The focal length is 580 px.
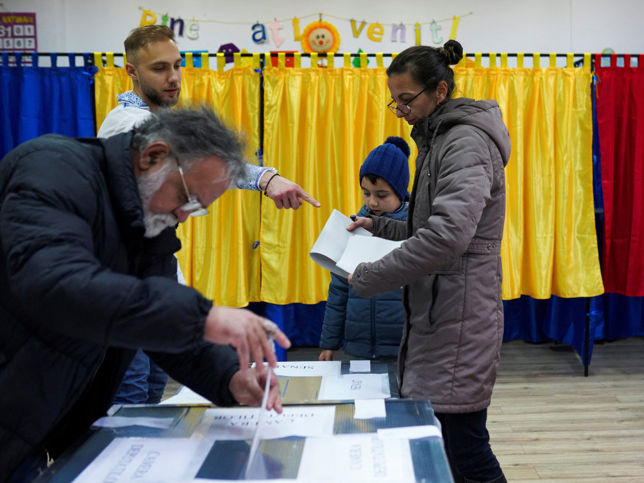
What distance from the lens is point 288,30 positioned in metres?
4.34

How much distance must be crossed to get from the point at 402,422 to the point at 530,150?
109 inches

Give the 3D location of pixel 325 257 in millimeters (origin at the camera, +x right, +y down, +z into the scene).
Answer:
(12, 45, 1650)

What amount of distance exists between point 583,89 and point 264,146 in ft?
6.15

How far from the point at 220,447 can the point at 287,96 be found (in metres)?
2.67

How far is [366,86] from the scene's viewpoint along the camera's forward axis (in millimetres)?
3318

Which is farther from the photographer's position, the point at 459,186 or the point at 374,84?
the point at 374,84

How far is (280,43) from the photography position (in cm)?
434

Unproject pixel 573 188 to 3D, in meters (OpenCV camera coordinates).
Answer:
(1.47, -0.31, 3.37)

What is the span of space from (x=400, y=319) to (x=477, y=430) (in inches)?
21.0

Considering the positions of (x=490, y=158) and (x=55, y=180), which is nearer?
(x=55, y=180)

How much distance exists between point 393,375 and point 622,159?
283 centimetres

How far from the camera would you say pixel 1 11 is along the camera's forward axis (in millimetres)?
4306

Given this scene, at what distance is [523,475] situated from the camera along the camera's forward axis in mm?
2229

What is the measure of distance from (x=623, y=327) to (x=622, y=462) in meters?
1.93

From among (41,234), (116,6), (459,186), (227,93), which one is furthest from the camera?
(116,6)

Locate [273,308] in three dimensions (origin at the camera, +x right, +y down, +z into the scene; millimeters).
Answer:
(-290, 402, 3466)

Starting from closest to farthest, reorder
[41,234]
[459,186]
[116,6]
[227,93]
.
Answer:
[41,234]
[459,186]
[227,93]
[116,6]

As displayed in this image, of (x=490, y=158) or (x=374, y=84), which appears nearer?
(x=490, y=158)

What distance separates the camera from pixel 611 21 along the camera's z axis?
432cm

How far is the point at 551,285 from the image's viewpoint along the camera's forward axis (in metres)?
3.45

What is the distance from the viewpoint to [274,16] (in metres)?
4.34

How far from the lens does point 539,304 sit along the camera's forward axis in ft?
13.1
